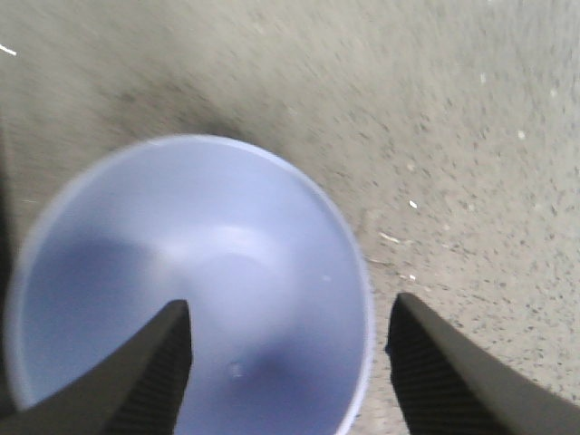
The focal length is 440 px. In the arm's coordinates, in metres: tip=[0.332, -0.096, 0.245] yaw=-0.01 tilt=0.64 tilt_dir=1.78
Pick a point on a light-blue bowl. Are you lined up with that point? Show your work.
Light-blue bowl: pixel (206, 221)
Where the gripper would land, going straight down: (327, 327)
Error right in the picture ≈ -0.066 m
Error up in the picture ≈ 0.059 m
Picture right, in the arm's axes = (cos(yaw), sin(yaw)) = (cos(-0.01), sin(-0.01)) = (1.000, -0.010)
Picture up, in the arm's axes = (-sin(yaw), cos(yaw)) = (0.010, 1.000)
Move = error right * picture right + error up * picture up = -0.066 * (1.000, -0.010) + 0.059 * (0.010, 1.000) = (-0.065, 0.060) m
New position = tip + move = (0.332, -0.096) + (-0.065, 0.060) = (0.267, -0.036) m
Distance to move = sqrt((-0.065)^2 + 0.060^2) = 0.088 m
Lined up (within 0.02 m)? 0.088 >= 0.02, so no
